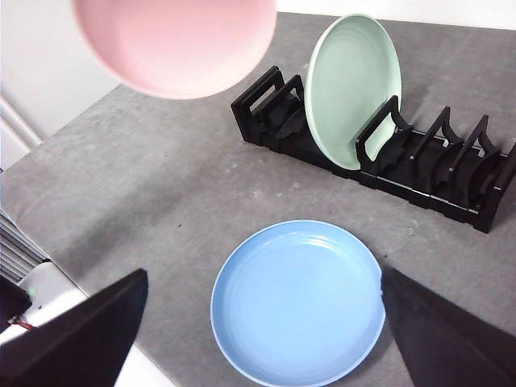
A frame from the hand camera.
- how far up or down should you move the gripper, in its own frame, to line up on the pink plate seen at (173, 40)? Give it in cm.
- 8.2 cm up
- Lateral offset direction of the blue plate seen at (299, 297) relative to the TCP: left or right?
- right
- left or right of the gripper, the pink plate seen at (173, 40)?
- left
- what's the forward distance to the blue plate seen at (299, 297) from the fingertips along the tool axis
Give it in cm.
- 24.7 cm
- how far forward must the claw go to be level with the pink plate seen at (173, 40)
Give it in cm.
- 30.1 cm
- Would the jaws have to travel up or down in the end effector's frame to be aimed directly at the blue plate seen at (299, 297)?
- down
